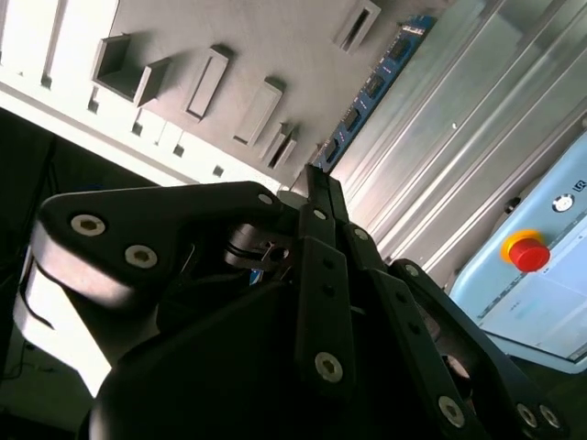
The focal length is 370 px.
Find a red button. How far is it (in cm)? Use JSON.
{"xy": [528, 254], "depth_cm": 30.4}
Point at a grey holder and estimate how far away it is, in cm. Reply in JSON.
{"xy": [138, 86], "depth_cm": 25.9}
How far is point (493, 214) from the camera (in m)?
0.354
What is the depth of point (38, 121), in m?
0.316
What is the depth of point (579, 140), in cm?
27.8
